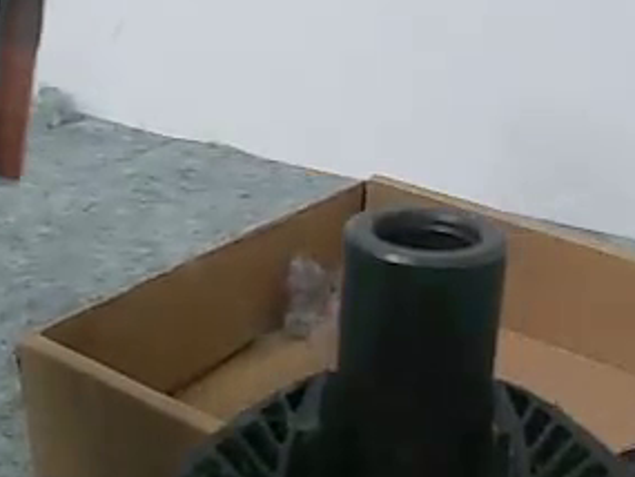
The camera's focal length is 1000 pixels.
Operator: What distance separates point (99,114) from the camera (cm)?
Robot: 56.0 cm
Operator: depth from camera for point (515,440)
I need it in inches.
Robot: 4.3 in
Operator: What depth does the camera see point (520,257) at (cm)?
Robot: 33.8 cm
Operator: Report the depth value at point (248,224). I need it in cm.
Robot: 43.6 cm
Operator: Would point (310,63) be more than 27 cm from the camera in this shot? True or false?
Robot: true
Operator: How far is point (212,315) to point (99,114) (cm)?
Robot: 27.5 cm
